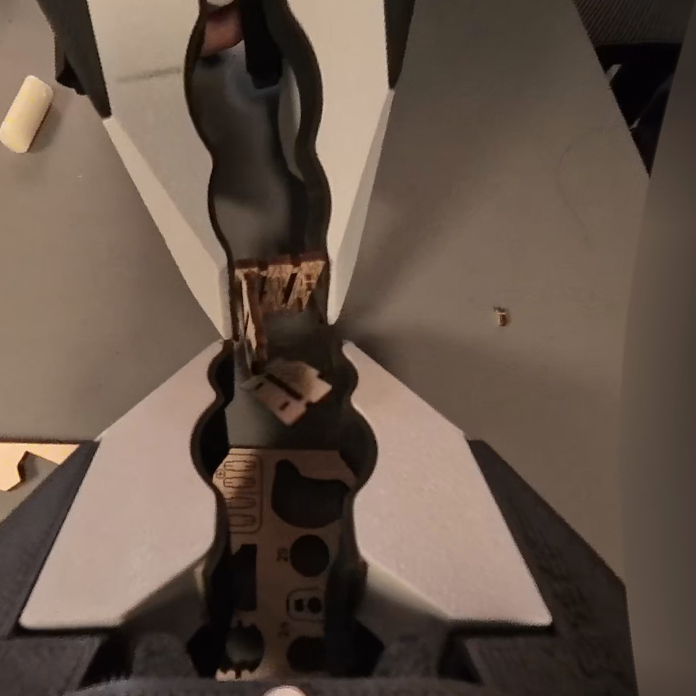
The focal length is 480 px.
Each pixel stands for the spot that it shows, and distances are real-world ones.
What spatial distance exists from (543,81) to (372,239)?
0.126m

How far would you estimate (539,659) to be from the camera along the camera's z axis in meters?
0.059

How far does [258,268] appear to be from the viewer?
129mm

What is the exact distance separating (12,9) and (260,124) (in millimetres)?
109

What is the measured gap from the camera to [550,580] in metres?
0.070

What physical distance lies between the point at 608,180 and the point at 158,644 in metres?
0.246

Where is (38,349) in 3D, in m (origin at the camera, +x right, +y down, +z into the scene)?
(-0.098, 0.000, 0.140)

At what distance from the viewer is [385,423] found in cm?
10.0

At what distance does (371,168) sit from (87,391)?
10.7cm

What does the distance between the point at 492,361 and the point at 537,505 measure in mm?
101

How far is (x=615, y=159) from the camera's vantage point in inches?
9.28

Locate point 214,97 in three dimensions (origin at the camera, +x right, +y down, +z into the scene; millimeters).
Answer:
(-54, -99, 195)

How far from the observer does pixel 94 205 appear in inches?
6.45

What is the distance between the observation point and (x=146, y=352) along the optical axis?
148 mm

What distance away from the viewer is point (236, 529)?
13.3 cm

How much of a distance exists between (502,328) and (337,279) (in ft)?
0.245

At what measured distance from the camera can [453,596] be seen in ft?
0.215

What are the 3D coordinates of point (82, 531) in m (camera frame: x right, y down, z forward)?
(-0.042, 0.029, 0.068)
